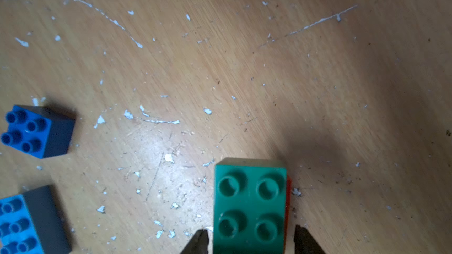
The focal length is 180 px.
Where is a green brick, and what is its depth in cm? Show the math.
Pixel: (249, 187)
Opposite edges: (214, 227), (283, 228)
Span in pixels = sqrt((283 - 214)^2 + (228 - 227)^2) = 69 px
Physical span: about 3.0 cm
Distance from the camera = focal length * physical span / span in pixels = 180 * 3.0 / 69 = 7.8 cm
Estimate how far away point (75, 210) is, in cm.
16.5
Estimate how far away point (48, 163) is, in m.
0.162
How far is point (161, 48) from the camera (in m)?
0.149
